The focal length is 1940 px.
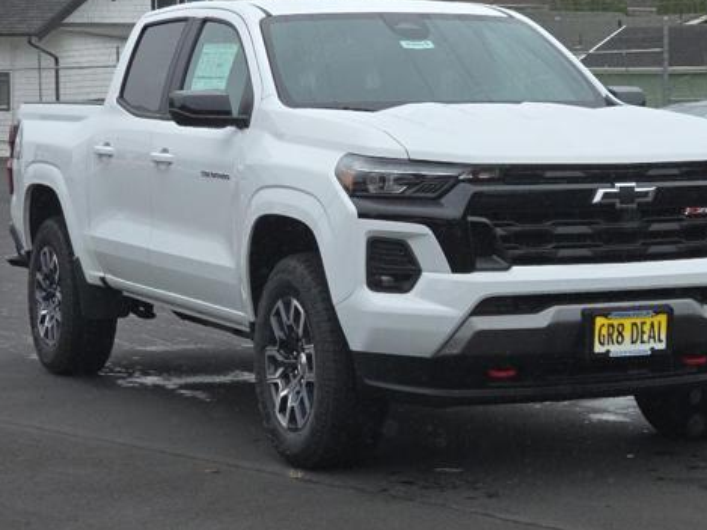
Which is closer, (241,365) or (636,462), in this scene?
(636,462)

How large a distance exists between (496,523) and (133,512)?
4.41ft

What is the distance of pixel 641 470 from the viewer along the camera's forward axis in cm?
784

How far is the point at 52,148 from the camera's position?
10.6 meters

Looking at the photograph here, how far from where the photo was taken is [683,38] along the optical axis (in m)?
65.6

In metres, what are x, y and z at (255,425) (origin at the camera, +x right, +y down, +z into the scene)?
(-0.46, 0.75, 9.08)

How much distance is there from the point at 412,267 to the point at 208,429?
2.11m

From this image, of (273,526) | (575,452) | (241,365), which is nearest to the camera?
(273,526)

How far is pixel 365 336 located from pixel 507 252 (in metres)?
0.62

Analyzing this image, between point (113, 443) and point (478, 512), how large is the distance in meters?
2.20

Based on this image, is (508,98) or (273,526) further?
(508,98)

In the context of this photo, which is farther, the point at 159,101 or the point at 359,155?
the point at 159,101

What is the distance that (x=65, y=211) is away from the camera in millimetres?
10446

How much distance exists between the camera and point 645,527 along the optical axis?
6.76 meters

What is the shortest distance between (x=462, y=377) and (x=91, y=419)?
2.64 m

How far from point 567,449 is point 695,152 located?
4.91 ft

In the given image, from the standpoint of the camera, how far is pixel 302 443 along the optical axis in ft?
25.5

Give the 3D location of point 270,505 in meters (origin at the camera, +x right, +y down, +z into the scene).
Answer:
(-0.31, 0.90, 7.24)

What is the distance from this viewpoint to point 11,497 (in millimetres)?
7462

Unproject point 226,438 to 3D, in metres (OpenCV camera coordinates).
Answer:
(-0.57, 0.78, 8.72)

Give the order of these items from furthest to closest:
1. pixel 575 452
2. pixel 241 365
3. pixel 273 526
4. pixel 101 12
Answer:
pixel 101 12 → pixel 241 365 → pixel 575 452 → pixel 273 526

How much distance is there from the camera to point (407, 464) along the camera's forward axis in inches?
315

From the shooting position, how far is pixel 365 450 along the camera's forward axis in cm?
779
